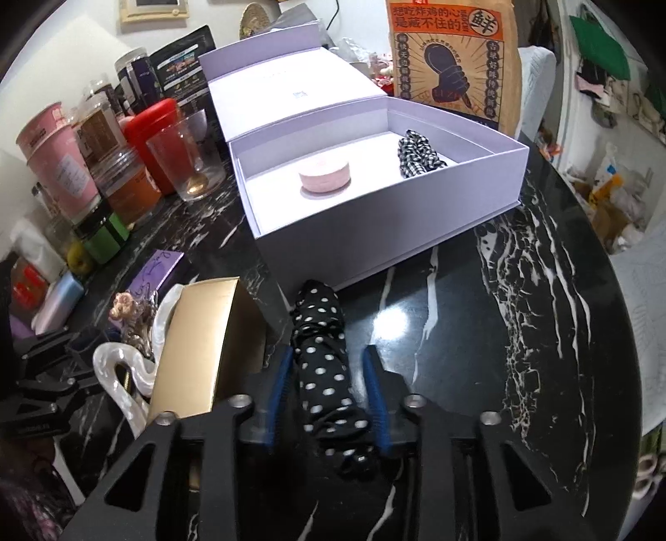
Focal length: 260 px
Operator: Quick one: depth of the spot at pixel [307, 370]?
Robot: 10.5 centimeters
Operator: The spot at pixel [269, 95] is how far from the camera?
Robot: 27.6 centimeters
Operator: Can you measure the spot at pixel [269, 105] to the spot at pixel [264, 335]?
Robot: 29.4 centimeters
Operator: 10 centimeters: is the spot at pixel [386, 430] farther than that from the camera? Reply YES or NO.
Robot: NO
